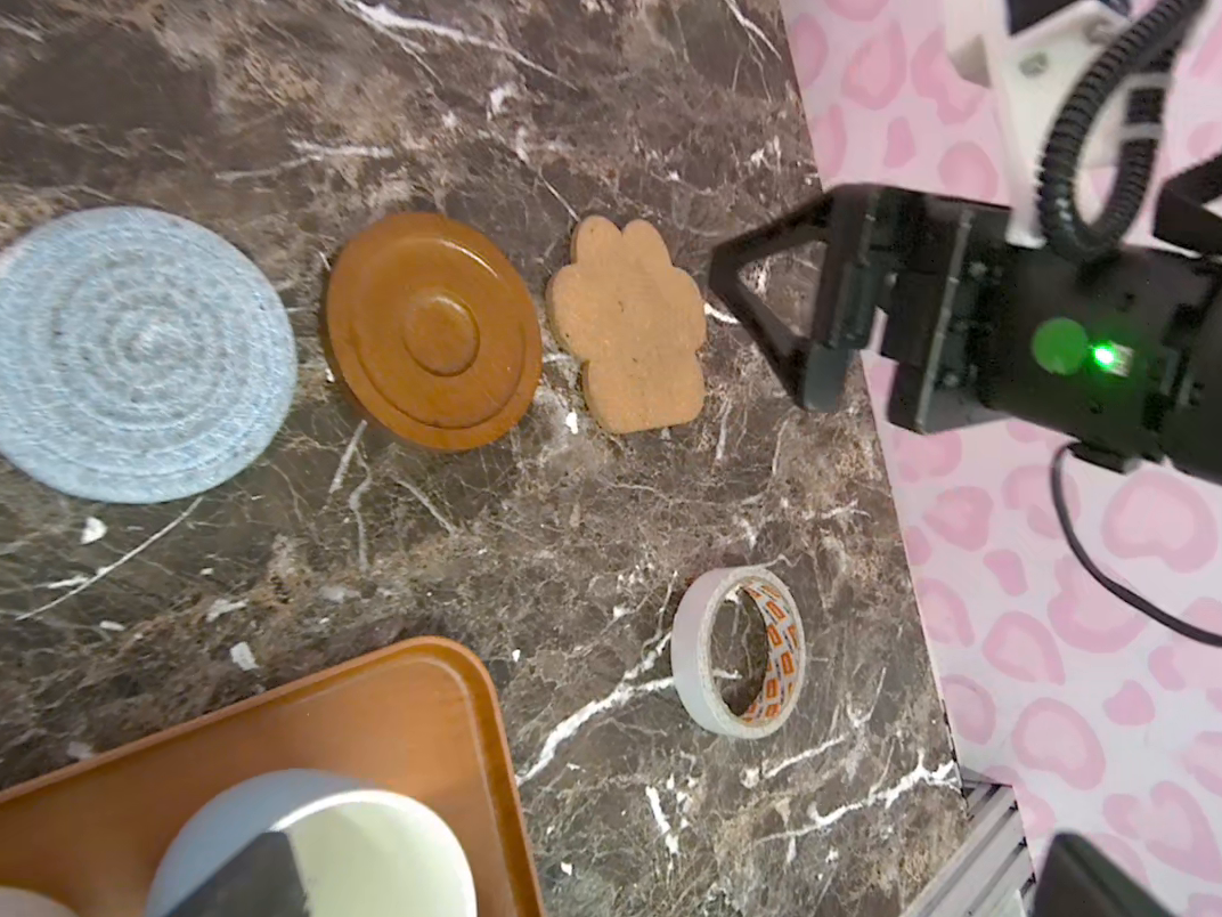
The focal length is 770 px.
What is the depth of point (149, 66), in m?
0.314
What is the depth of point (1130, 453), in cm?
21.8
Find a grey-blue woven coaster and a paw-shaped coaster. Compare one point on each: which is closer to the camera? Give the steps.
Grey-blue woven coaster: pixel (131, 338), depth ≈ 28.9 cm
Paw-shaped coaster: pixel (625, 305), depth ≈ 45.1 cm
Comparison: 28.9 < 45.1
Answer: grey-blue woven coaster
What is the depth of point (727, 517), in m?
0.489
